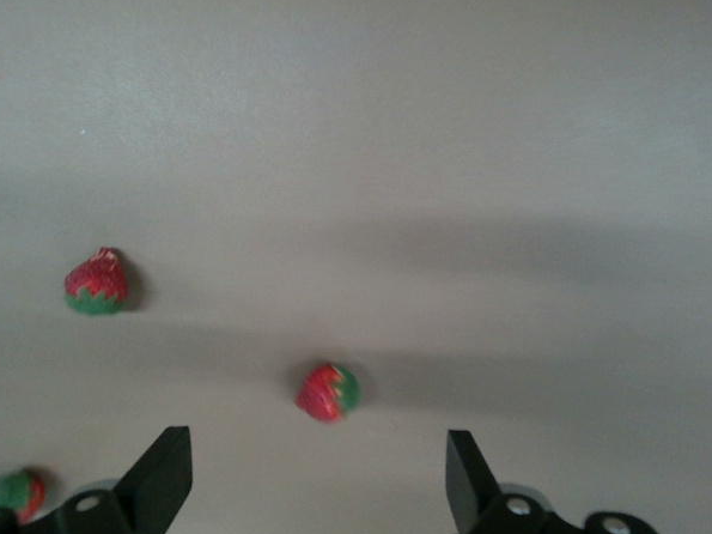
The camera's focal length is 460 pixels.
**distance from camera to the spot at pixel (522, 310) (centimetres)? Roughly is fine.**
Roughly 27 centimetres.

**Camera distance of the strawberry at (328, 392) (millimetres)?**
Estimated at 261 millimetres.

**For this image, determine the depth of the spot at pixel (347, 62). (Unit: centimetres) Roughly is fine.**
Looks like 24 centimetres.

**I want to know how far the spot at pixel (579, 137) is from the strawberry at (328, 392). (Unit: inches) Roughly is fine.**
~8 inches

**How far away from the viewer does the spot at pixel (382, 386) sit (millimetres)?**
I'd estimate 283 millimetres.

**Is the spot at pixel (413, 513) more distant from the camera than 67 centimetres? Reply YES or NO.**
NO.

